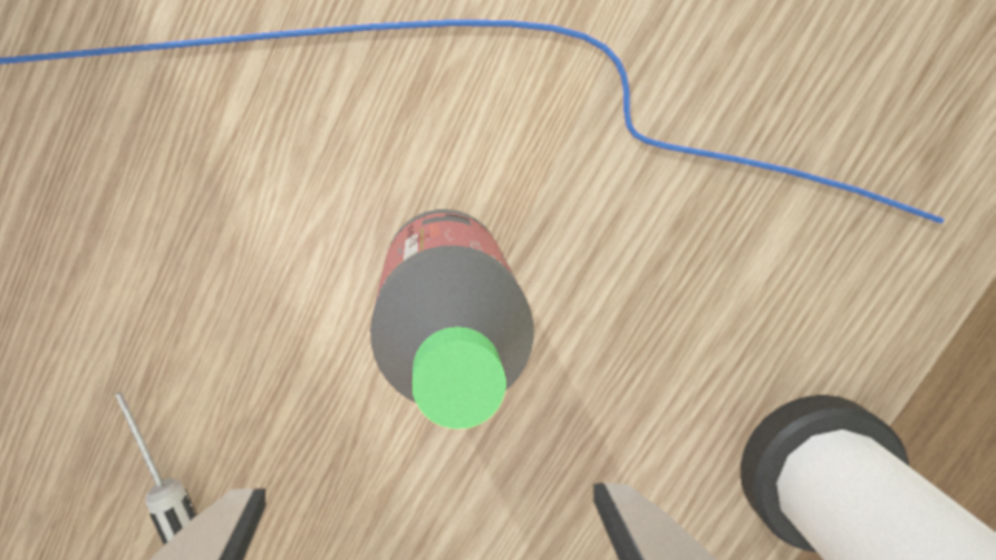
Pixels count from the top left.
Could you estimate how far the bottle is from the camera?
231 millimeters.
Please state the horizontal and vertical adjustment that aligns the gripper's axis with the bottle.
Right: 8 millimeters, then up: 10 millimeters.
Figure out the distance from the fingertips to the spot at (555, 529).
296 millimeters.
which way to nudge the arm for the spot at (531, 511), left or right
Right.
What do the fingertips have to move, sideways, up/down and forward/back, to reach the spot at (585, 58)?
Right: 84 millimeters, then up: 111 millimeters, then forward: 228 millimeters.
Estimate how much forward motion is left before the fingertips draw level with the spot at (531, 511).
233 millimeters.
